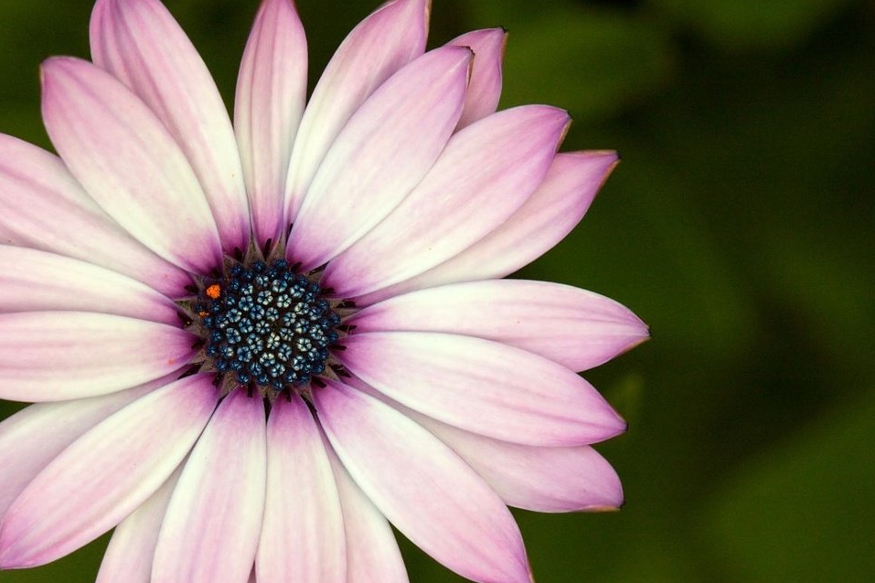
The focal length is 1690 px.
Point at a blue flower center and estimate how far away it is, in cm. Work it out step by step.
Location: (268, 325)
Edges: (200, 297), (330, 352)
Span in pixels = √((330 − 200)² + (352 − 297)²) = 141 px
Physical span ≈ 1.2 cm
Distance from the camera = focal length × physical span ÷ span in pixels = 1690 × 1.2 ÷ 141 = 14.4 cm
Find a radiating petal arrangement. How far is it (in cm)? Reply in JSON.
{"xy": [269, 335], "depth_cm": 14.3}
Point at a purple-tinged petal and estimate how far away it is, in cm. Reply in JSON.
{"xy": [12, 284], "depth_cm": 12.9}
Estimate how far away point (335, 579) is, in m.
0.132
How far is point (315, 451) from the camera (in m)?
0.140
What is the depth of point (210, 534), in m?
0.133
